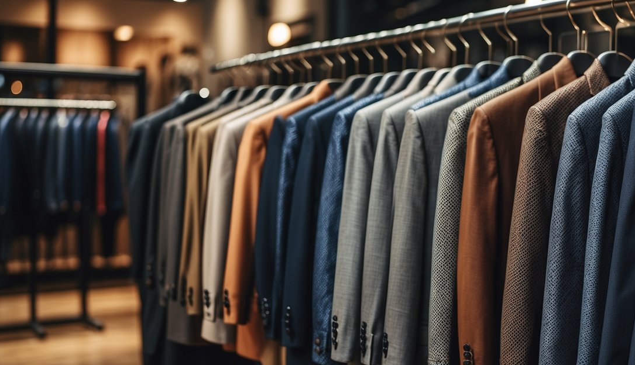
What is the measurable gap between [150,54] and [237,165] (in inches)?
189

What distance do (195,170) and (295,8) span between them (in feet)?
9.15

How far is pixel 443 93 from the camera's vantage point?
1.77 meters

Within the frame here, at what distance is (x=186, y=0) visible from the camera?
675 cm

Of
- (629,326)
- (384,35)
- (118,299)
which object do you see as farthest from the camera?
(118,299)

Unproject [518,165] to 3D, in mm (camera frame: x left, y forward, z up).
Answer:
(-446, 1563, 37)

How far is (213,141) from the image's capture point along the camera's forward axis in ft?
8.17

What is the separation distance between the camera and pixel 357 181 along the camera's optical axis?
1803 millimetres

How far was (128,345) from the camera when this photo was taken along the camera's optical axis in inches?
184

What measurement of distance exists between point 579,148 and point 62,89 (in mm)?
5728

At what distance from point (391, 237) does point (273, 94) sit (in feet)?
3.54

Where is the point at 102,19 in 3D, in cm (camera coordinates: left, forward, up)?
(195, 650, 148)

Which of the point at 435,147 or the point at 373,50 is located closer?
the point at 435,147

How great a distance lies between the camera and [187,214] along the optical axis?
2502 millimetres

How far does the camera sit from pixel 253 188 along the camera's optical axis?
223 centimetres

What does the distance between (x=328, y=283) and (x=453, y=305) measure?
428 mm

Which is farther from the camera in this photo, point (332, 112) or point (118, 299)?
point (118, 299)

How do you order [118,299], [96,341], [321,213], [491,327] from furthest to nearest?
[118,299]
[96,341]
[321,213]
[491,327]

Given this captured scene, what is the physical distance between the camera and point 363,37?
92.2 inches

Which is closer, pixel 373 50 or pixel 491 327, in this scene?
pixel 491 327

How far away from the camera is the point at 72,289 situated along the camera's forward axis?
6.49 metres

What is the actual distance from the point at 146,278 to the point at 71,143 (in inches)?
107

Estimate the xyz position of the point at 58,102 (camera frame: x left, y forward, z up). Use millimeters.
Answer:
(1910, 5281, 594)
